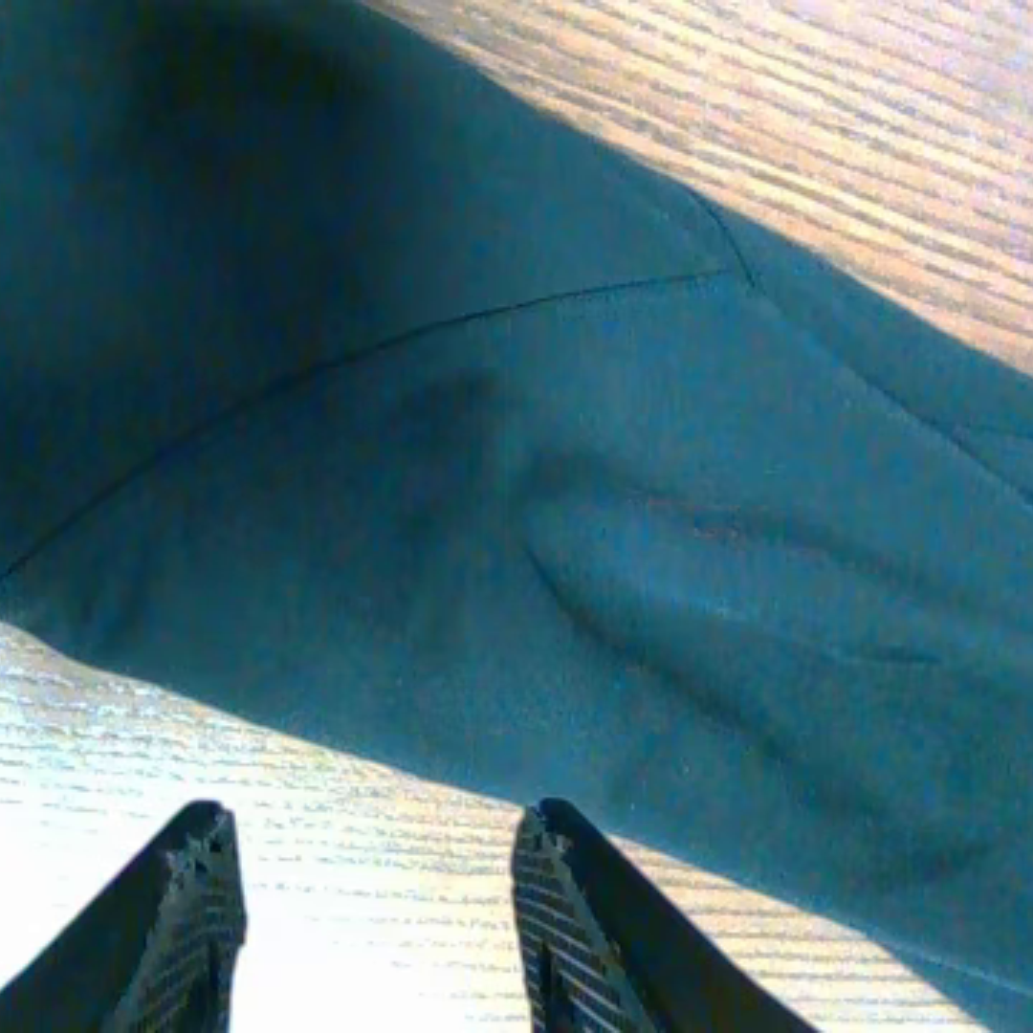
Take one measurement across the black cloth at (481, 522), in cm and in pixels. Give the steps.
Real size ≈ 14.1 cm
Edge pixels: (387, 759), (625, 162)
Size in the image = √((625 − 387)² + (759 − 162)²) = 643 px
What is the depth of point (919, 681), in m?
0.23
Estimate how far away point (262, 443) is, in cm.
18.4
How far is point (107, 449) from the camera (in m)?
0.17
